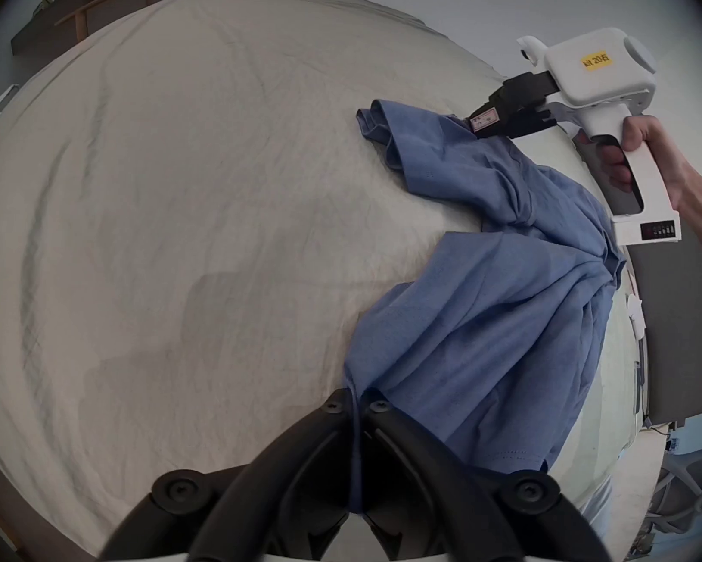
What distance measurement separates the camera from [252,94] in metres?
0.15

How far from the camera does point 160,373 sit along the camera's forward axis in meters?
0.08

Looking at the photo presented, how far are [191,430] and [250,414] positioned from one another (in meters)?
0.03

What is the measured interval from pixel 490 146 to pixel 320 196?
7.15 inches

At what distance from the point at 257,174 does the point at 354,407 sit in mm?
130

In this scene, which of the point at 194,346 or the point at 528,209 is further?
the point at 528,209

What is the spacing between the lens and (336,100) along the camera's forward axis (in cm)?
17.5

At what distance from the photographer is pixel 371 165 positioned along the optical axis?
6.19 inches

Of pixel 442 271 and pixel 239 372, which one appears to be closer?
pixel 239 372

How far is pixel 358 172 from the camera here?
0.15 metres

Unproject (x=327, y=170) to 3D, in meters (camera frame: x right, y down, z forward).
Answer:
(-0.014, -0.069, 0.142)

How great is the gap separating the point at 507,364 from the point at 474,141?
0.653 ft

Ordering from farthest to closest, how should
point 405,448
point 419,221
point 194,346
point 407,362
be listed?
point 419,221, point 407,362, point 194,346, point 405,448

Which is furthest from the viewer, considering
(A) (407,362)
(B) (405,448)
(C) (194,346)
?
(A) (407,362)

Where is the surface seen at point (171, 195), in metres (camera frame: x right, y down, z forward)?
(-0.097, -0.047, 0.104)

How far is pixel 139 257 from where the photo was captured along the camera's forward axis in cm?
9.0

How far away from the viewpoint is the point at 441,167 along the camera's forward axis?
153 mm

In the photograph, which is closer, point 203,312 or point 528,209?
point 203,312

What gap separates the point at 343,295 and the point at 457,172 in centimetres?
12.4

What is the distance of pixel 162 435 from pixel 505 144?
33.6 centimetres

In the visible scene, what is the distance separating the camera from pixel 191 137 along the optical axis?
0.388 feet

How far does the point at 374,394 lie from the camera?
98mm

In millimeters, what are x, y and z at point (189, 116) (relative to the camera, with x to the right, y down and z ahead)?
(-114, -116, 123)
